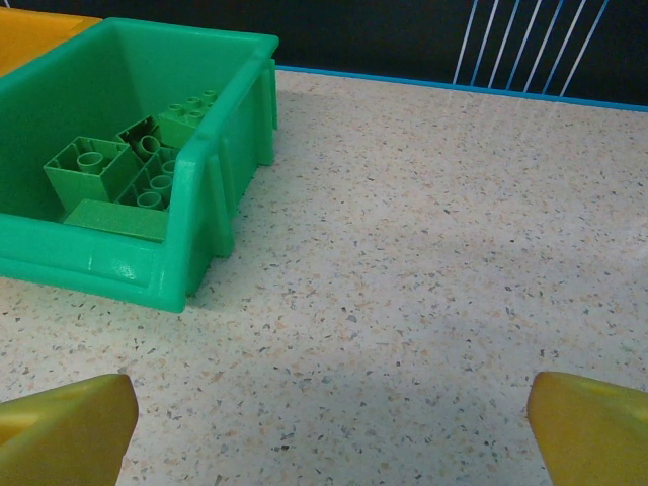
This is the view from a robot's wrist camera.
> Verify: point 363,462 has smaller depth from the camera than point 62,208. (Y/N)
Y
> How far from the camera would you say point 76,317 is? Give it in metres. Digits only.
0.198
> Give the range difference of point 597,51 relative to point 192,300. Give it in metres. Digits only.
0.168
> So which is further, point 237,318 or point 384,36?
point 384,36
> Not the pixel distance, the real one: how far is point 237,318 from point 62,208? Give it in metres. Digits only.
0.131
